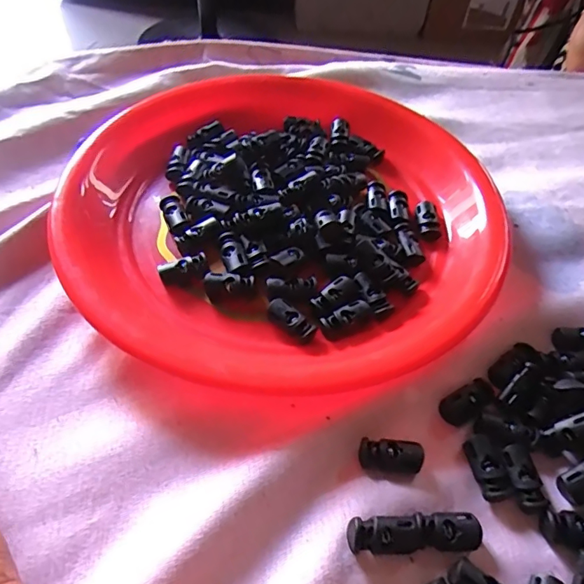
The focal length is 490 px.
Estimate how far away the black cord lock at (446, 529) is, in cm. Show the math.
Edge pixels: (422, 531), (482, 531)
Real span ≈ 2.5 cm
Span in pixels = 482 - 422 = 60 px
Depth = focal length · real span / span in pixels = 490 · 2.5 / 60 = 20.4 cm
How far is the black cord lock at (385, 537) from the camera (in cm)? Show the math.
Edge pixels: (346, 537), (423, 534)
Real span ≈ 3.1 cm
Span in pixels = √((423 - 346)² + (537 - 534)²) = 77 px
Depth = focal length · real span / span in pixels = 490 · 3.1 / 77 = 19.7 cm
